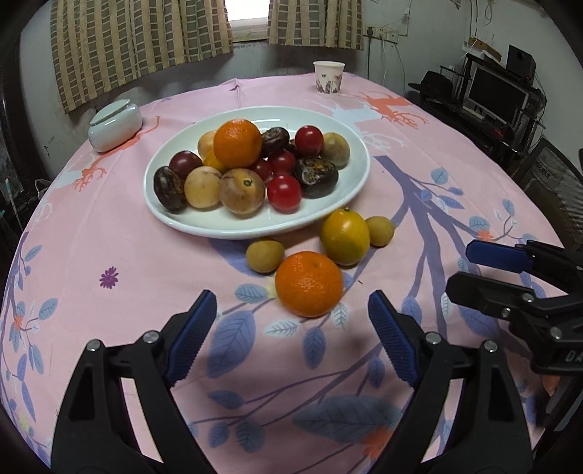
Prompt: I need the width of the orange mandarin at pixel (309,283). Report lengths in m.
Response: 0.04 meters

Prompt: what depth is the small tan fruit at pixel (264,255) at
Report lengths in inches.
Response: 6 inches

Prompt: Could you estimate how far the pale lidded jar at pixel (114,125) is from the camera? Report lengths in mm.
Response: 313 millimeters

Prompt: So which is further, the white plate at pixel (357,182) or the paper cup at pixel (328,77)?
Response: the paper cup

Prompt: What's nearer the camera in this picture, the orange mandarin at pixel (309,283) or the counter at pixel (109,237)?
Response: the orange mandarin

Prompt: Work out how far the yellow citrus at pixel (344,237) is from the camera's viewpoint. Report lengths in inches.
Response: 6 inches

